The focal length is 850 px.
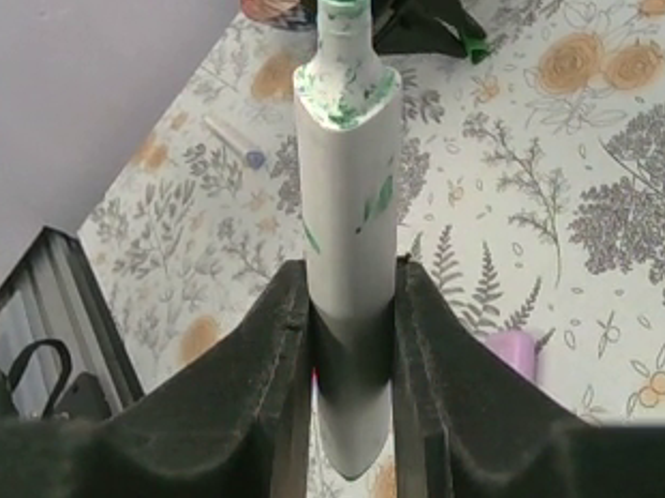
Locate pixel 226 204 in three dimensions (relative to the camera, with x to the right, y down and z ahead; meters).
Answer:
(-0.078, -0.033, 0.629)

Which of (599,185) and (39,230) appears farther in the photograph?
(39,230)

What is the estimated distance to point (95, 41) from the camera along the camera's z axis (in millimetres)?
749

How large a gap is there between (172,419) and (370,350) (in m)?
0.048

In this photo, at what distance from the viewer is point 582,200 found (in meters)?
0.407

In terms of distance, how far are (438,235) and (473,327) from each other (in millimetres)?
64

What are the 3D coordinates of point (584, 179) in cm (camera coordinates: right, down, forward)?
(12.5, -3.5, 41.1)

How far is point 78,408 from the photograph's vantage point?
0.637 metres

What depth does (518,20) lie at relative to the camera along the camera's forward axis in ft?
1.609

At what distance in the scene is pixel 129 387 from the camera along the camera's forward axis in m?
0.617

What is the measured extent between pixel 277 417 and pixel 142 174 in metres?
0.686

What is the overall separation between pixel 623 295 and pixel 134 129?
0.554 meters

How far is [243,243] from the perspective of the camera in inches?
23.34

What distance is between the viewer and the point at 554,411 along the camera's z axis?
8.4 centimetres

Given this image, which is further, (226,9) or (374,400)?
(226,9)

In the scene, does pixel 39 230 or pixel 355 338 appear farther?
pixel 39 230

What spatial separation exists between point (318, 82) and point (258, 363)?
3.2 centimetres

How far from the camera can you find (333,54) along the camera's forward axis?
0.090 m

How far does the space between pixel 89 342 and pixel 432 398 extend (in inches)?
24.93

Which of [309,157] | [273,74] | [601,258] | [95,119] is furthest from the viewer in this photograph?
[95,119]

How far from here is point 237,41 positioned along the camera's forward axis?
727 mm

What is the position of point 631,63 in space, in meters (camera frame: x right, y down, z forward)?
(0.153, -0.095, 0.419)

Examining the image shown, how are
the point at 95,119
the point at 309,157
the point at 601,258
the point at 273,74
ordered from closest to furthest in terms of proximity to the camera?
1. the point at 309,157
2. the point at 601,258
3. the point at 273,74
4. the point at 95,119
